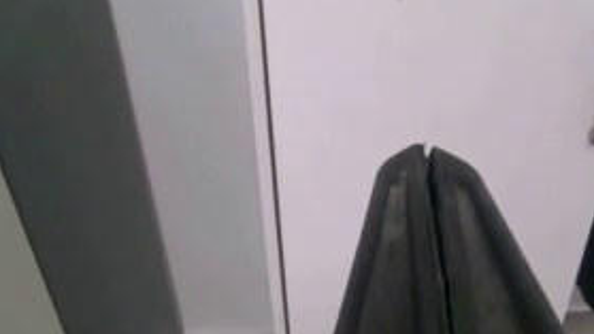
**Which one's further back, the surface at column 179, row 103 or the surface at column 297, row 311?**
the surface at column 179, row 103

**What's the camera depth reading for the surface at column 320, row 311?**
around 23.5 inches

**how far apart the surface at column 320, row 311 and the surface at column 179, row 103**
around 12.3 inches

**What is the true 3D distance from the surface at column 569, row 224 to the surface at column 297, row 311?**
around 9.4 inches

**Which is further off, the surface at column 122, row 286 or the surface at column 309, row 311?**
the surface at column 122, row 286

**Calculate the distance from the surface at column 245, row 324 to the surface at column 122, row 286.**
around 11.5 inches

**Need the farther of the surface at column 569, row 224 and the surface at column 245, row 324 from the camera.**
the surface at column 245, row 324

